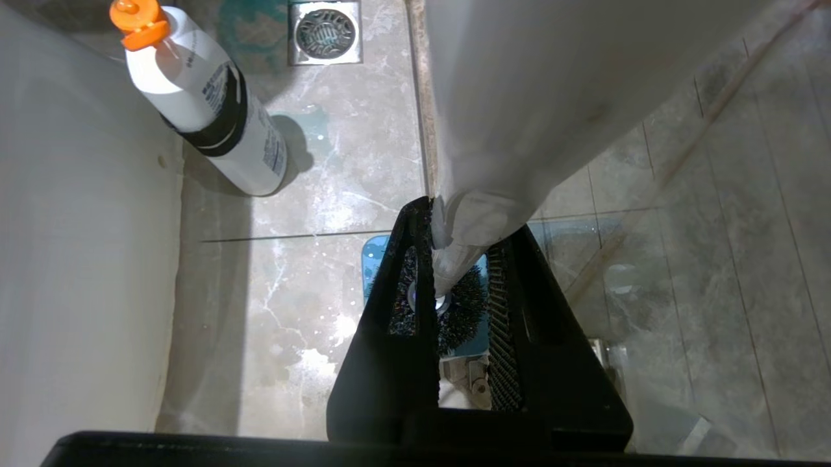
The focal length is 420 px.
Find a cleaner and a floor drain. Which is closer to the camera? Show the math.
Cleaner: at (217, 122), depth ≈ 36.3 cm
Floor drain: at (324, 30), depth ≈ 57.6 cm
Compare the depths: 36.3 < 57.6
Answer: cleaner
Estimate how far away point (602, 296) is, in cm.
48.7
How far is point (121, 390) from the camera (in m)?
0.401
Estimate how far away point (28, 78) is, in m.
0.316
